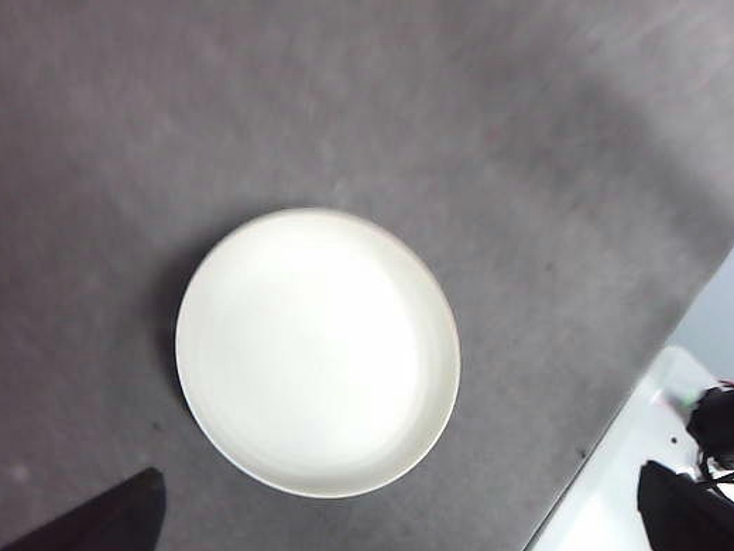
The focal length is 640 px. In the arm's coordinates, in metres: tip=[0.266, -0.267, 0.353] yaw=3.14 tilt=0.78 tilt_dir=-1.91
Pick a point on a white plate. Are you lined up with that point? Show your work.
White plate: pixel (316, 348)
Spot straight below the gripper: (250, 548)
Error right in the image ≈ 0.036 m
Error up in the image ≈ 0.137 m
Image right, in the arm's axes = (cos(yaw), sin(yaw)) = (cos(3.14), sin(3.14)) = (-1.000, 0.002)
Image up, in the arm's axes = (-sin(yaw), cos(yaw)) = (-0.002, -1.000)
Move = error right × image right + error up × image up = 0.036 × (-1.000, 0.002) + 0.137 × (-0.002, -1.000) = (-0.036, -0.137) m
Goal = tip + move = (0.266, -0.267) + (-0.036, -0.137) = (0.230, -0.404) m
Distance to move = √((-0.036)² + (-0.137)²) = 0.142 m
Lined up (within 0.02 m)? 0.142 ≥ 0.02, so no
